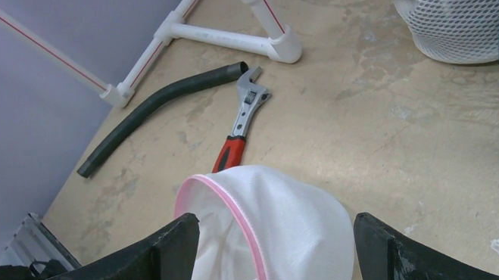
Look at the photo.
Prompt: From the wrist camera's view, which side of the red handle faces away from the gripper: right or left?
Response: left

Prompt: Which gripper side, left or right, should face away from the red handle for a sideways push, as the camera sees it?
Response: right

